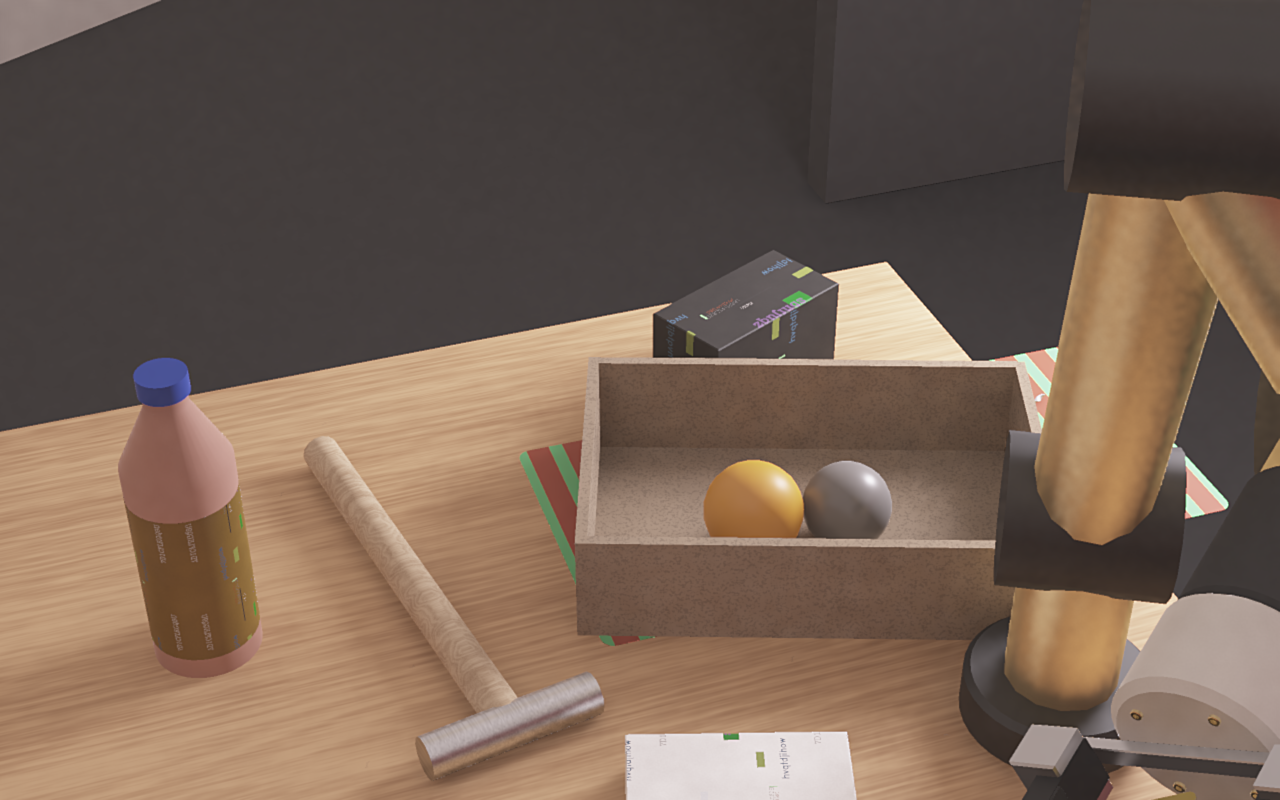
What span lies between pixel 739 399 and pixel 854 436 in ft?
0.29

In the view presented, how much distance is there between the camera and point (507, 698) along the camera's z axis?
1125 millimetres

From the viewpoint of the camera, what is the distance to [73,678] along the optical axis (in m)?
1.18

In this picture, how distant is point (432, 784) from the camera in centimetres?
110.4

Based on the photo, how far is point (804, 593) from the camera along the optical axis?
1181mm

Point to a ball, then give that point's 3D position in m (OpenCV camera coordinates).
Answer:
(847, 502), at (0.133, 0.066, 1.230)

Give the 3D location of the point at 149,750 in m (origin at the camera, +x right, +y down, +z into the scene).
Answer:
(-0.288, 0.206, 1.126)

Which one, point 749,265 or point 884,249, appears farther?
point 884,249

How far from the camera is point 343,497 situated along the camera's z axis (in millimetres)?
1284

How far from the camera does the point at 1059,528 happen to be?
1021 mm

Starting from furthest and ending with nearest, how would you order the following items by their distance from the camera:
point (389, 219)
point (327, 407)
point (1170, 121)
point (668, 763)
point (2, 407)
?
point (389, 219) → point (2, 407) → point (327, 407) → point (668, 763) → point (1170, 121)

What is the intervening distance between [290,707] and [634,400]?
1.086 feet

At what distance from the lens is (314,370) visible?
291.8 centimetres

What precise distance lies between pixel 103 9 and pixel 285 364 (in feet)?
4.46

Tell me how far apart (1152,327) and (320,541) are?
625 millimetres

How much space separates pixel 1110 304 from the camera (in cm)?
85.9

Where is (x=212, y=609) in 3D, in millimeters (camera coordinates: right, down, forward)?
(-256, 125, 1147)

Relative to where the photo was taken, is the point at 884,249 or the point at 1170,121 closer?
the point at 1170,121
